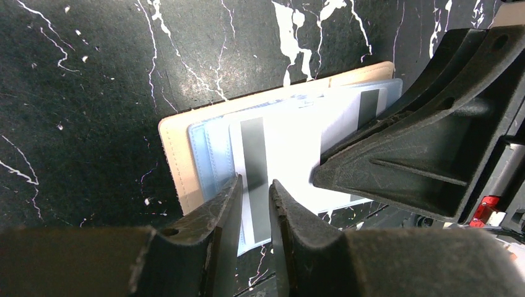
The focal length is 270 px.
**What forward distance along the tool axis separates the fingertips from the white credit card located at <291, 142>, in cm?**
About 2.1 centimeters.

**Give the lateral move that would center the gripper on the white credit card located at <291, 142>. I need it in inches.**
0.9 inches right.

